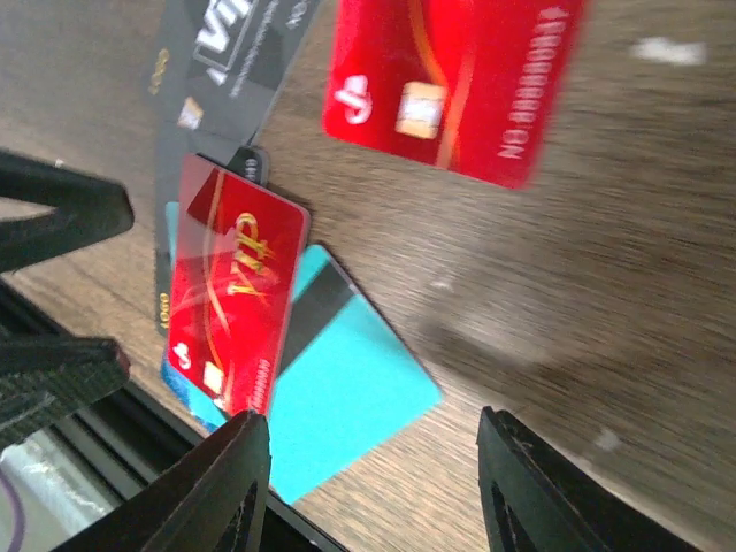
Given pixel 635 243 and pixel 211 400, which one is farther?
pixel 211 400

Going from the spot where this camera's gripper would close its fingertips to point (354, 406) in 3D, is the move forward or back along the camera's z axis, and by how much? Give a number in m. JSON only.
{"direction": "forward", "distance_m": 0.036}

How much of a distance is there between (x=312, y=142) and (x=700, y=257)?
89mm

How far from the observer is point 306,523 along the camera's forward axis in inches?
6.26

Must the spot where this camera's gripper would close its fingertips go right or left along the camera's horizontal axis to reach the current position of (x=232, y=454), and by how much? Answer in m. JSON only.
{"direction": "left", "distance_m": 0.024}

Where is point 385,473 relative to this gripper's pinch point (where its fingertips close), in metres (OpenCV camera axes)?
(0.004, 0.024, 0.036)

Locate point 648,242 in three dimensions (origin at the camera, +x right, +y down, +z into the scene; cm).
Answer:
(5.1, -0.6, 8.1)

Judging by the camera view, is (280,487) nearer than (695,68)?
No

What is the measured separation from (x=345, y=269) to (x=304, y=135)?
3.7 cm

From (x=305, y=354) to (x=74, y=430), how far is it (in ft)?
0.705

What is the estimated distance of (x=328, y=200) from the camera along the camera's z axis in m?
0.120

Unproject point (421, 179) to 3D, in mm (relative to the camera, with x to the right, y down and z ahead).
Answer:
(13, -22, 103)

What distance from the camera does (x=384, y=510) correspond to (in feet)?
0.445

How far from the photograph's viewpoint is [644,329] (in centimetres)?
8.4

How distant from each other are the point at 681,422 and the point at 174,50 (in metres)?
0.165

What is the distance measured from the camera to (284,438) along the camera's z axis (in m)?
0.152

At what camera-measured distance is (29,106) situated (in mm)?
205

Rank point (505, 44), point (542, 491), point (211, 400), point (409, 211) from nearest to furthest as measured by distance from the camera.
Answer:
1. point (542, 491)
2. point (505, 44)
3. point (409, 211)
4. point (211, 400)

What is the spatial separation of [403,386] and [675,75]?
88mm

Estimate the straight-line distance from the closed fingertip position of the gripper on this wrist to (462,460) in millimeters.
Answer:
33

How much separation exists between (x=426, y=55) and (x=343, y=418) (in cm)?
10.0

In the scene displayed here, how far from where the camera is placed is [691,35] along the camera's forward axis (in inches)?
2.78

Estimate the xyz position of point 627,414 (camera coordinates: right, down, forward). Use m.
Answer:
(0.053, 0.028, 0.090)

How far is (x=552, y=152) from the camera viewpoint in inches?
3.39

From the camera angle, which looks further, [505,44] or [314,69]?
[314,69]

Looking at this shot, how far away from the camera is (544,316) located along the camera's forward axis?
0.094 meters

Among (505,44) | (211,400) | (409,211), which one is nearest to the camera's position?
(505,44)
